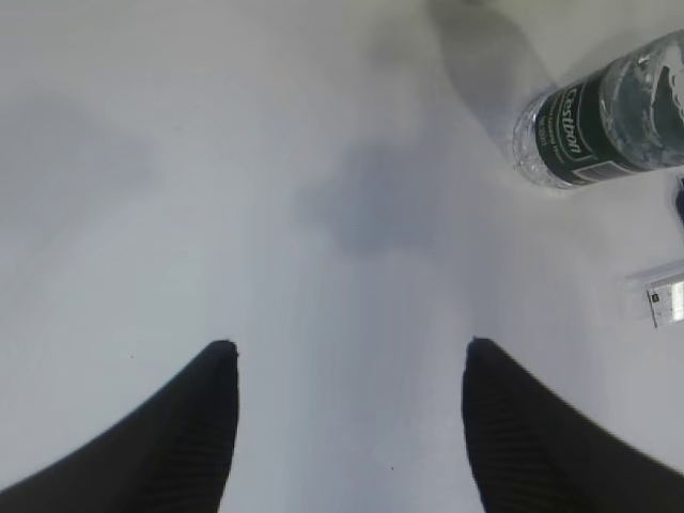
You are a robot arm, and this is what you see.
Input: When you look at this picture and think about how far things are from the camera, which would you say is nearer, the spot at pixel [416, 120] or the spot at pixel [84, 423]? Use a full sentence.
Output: Between the spot at pixel [416, 120] and the spot at pixel [84, 423], the one that comes first in depth is the spot at pixel [84, 423].
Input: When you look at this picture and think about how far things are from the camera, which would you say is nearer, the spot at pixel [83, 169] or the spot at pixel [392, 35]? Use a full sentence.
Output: Between the spot at pixel [83, 169] and the spot at pixel [392, 35], the one that comes first in depth is the spot at pixel [83, 169].
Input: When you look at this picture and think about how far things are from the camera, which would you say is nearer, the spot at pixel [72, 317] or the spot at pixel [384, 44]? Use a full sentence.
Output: Between the spot at pixel [72, 317] and the spot at pixel [384, 44], the one that comes first in depth is the spot at pixel [72, 317].
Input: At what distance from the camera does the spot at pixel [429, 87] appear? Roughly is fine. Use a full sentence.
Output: Along the camera's viewing axis, the spot at pixel [429, 87] is 31 centimeters out.
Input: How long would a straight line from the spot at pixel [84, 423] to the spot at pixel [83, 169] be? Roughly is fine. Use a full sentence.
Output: Going straight from the spot at pixel [84, 423] to the spot at pixel [83, 169] covers 13 centimeters.
